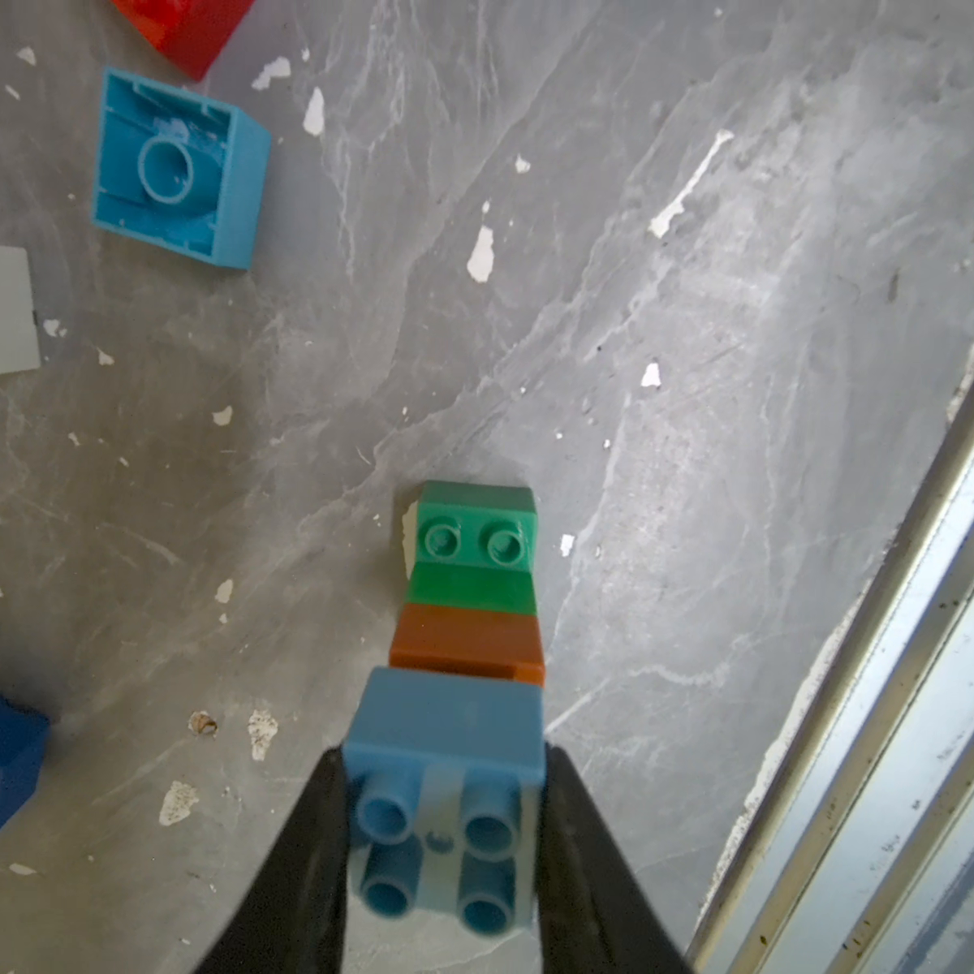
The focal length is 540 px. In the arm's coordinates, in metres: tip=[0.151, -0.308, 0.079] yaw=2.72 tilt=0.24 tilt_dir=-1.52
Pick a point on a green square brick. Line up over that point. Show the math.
Green square brick: at (472, 522)
Where the gripper would land: (431, 780)
Error right in the image ≈ 0.005 m
Error up in the image ≈ 0.026 m
Image right, in the arm's axes = (cos(yaw), sin(yaw)) = (cos(2.72), sin(2.72)) = (-0.912, 0.409)
Image up, in the arm's axes = (-sin(yaw), cos(yaw)) = (-0.409, -0.912)
Move = error right × image right + error up × image up = 0.005 × (-0.912, 0.409) + 0.026 × (-0.409, -0.912) = (-0.015, -0.022) m
New position = tip + move = (0.151, -0.308) + (-0.015, -0.022) = (0.136, -0.330) m
Length of the move = √((-0.015)² + (-0.022)²) = 0.027 m
Lined up before the move (within 0.02 m)? 0.027 ≥ 0.02, so no
